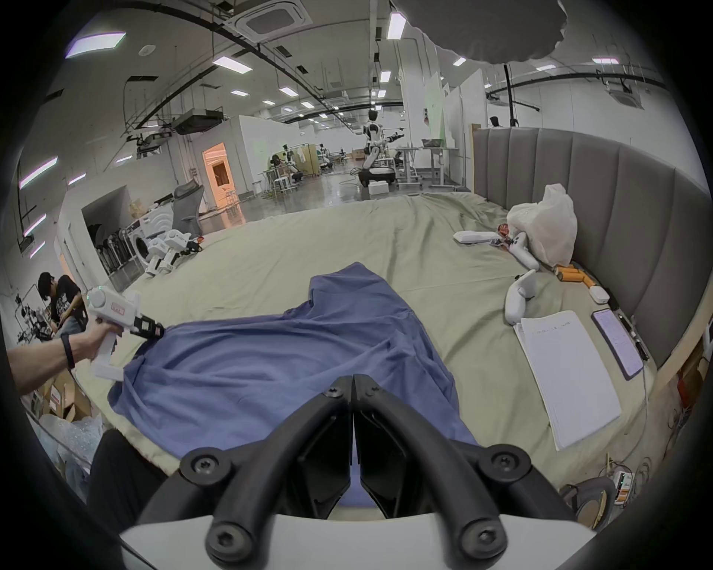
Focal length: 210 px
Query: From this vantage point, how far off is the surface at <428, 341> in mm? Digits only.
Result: 283
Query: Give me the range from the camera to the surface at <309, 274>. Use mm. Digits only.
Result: 501
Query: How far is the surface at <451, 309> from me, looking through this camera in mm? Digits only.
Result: 341
